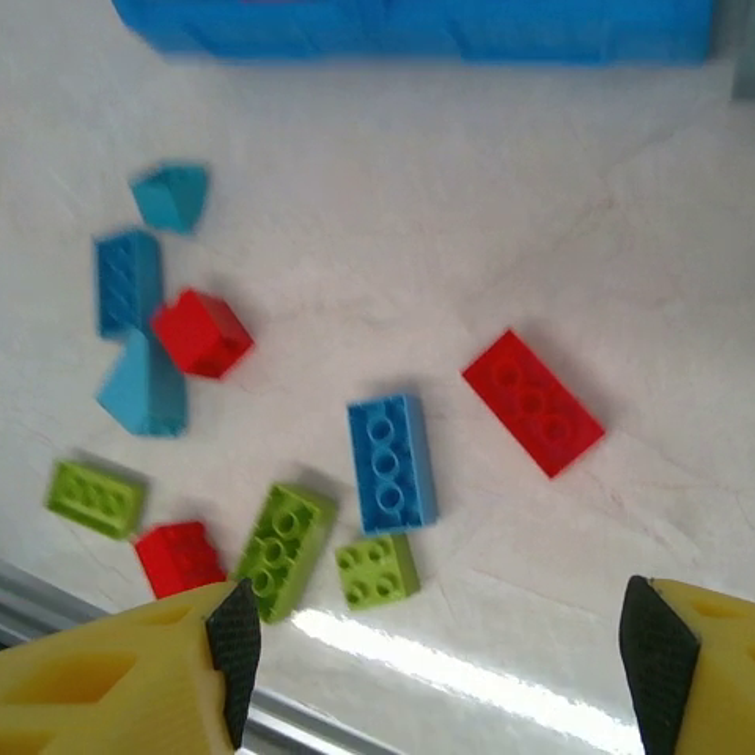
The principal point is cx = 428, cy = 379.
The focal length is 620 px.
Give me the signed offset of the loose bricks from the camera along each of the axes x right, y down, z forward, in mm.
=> (-18, 39, 298)
